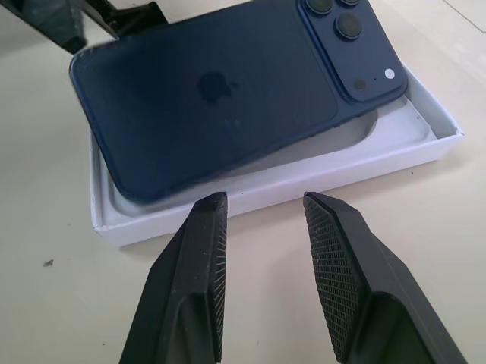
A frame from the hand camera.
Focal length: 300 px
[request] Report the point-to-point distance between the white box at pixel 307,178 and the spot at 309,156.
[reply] roughly 3.1 centimetres
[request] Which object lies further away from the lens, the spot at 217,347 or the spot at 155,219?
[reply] the spot at 155,219
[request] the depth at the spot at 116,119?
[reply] roughly 13.7 centimetres
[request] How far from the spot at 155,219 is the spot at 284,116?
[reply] roughly 7.7 centimetres
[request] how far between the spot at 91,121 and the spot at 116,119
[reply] roughly 1.1 centimetres
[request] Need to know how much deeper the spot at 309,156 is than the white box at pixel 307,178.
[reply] roughly 2.8 centimetres
